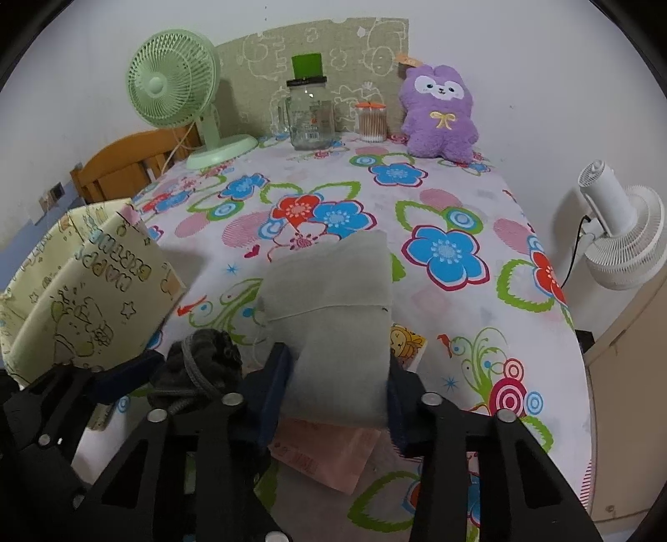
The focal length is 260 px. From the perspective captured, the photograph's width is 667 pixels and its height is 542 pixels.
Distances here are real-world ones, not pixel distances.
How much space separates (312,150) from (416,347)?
41.0cm

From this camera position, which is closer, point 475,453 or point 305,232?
point 475,453

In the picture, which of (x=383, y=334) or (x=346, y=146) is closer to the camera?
(x=383, y=334)

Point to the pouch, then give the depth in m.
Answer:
(200, 358), 0.106 m

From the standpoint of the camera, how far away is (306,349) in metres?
0.110

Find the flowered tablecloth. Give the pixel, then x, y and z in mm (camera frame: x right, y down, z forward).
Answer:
(458,200), at (154, -102, 271)

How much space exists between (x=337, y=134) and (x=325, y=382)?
1.737ft

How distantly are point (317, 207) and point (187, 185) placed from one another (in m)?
0.284

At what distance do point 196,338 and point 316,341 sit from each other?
0.060m

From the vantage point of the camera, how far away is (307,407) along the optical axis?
99mm

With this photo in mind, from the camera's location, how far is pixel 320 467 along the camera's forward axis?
0.103 meters

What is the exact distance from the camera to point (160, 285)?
0.564ft

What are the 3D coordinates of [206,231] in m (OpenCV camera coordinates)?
(-0.144, -0.063, 0.267)

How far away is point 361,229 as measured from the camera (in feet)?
0.787

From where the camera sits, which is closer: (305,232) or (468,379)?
(468,379)

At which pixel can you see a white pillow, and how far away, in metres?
[329,300], 0.121 metres

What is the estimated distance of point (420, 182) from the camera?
1.001 feet

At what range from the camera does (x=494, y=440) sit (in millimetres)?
56

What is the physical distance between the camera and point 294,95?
1.151 ft

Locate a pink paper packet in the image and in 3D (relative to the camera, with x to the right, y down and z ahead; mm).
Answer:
(329, 458), at (-1, 85, 106)

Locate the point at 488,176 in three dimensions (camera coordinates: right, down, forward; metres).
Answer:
(0.252, -0.175, 0.328)
